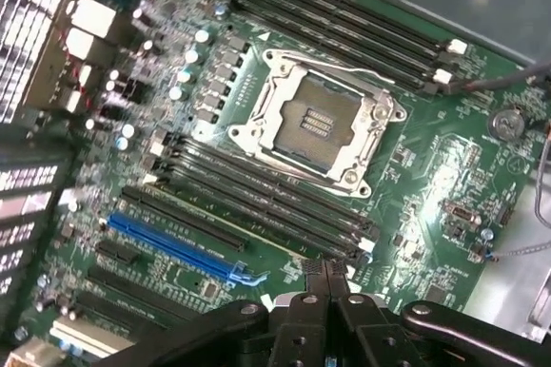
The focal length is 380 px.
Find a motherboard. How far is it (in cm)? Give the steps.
Location: (278, 127)
Edge pixels: (80, 117), (473, 288)
Span in the image = sqrt((473 - 80)**2 + (288 - 117)**2) = 429 px
Real span ~ 29.4 cm
Depth = focal length * real span / span in the image = 380 * 29.4 / 429 = 26.0 cm
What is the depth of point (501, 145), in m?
0.25
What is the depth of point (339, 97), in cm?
24.8
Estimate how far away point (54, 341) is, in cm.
26.4
